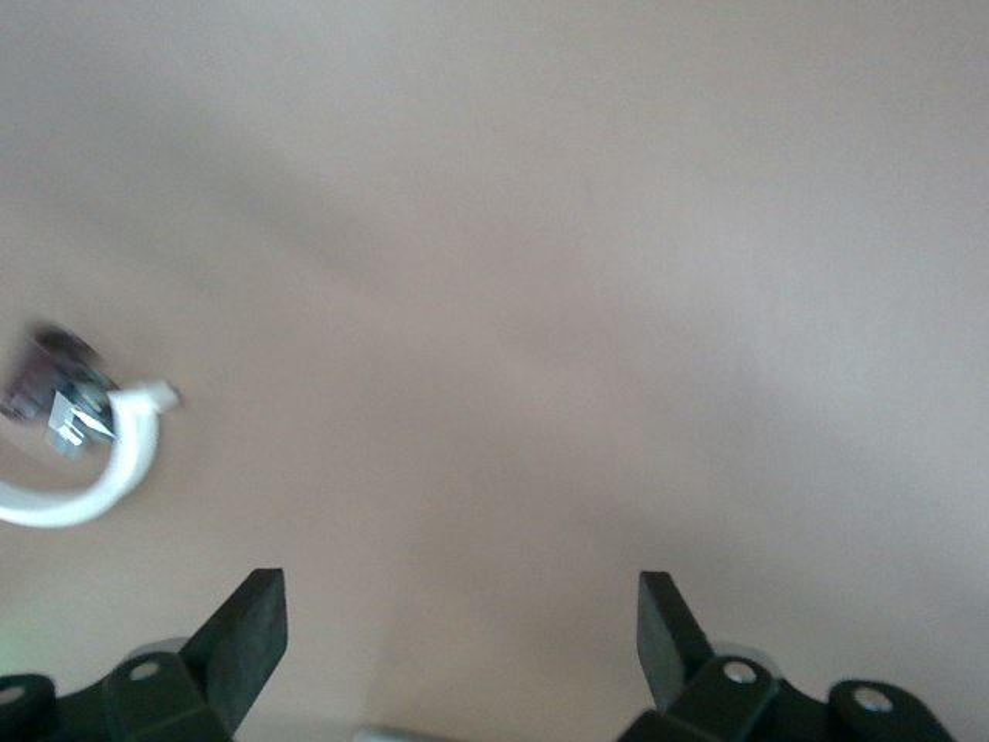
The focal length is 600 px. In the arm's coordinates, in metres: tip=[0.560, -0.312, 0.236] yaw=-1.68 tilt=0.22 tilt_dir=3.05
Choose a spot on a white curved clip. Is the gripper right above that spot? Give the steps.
White curved clip: pixel (135, 405)
Spot straight below the gripper: (481, 360)
Gap right in the image ≈ -0.228 m
Gap up in the image ≈ -0.022 m
Image right, in the arm's axes = (cos(yaw), sin(yaw)) = (cos(-1.68), sin(-1.68)) = (-0.109, -0.994)
Image up, in the arm's axes = (-sin(yaw), cos(yaw)) = (0.994, -0.109)
Move = gap right · image right + gap up · image up = -0.228 · (-0.109, -0.994) + (-0.022) · (0.994, -0.109) = (0.003, 0.229) m
Goal = tip + move = (0.560, -0.312) + (0.003, 0.229) = (0.563, -0.083) m
Length of the move = √(0.003² + 0.229²) = 0.229 m
Lined up (within 0.02 m)? 0.229 ≥ 0.02, so no
